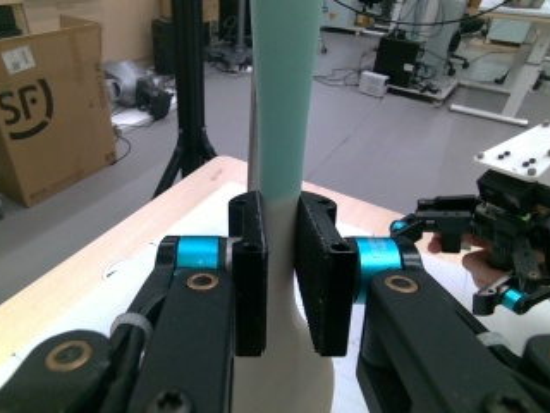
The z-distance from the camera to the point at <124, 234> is 0.52 meters.
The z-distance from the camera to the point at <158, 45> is 2.86 meters.
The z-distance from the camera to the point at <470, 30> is 3.79 meters.
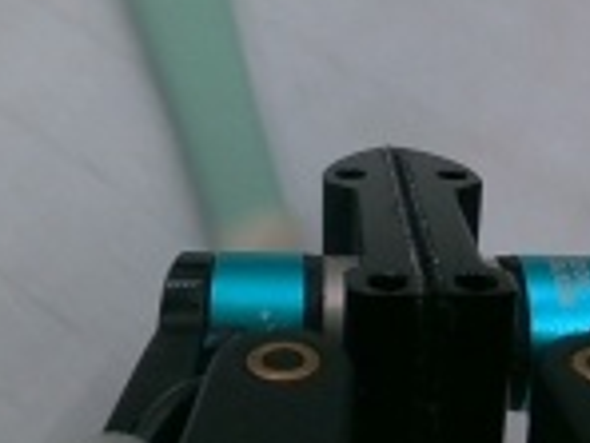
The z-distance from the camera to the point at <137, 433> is 0.07 meters.
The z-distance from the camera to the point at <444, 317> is 0.08 meters.
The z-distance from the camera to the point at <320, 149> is 0.14 meters.
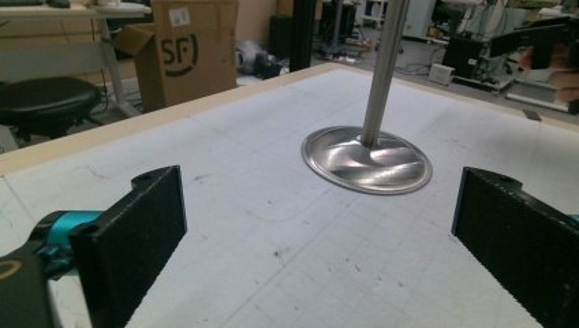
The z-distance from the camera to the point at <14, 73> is 1.42 meters.
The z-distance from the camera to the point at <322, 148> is 0.35 meters.
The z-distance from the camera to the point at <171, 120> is 0.39 meters.
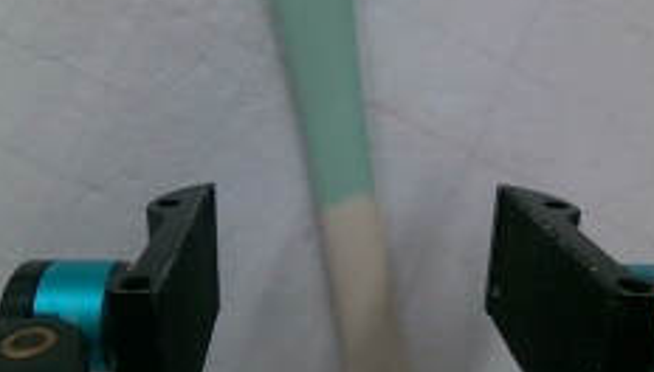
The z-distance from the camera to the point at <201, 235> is 0.09 meters.
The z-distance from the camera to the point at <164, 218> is 0.09 meters.
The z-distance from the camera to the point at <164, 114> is 0.12 meters.
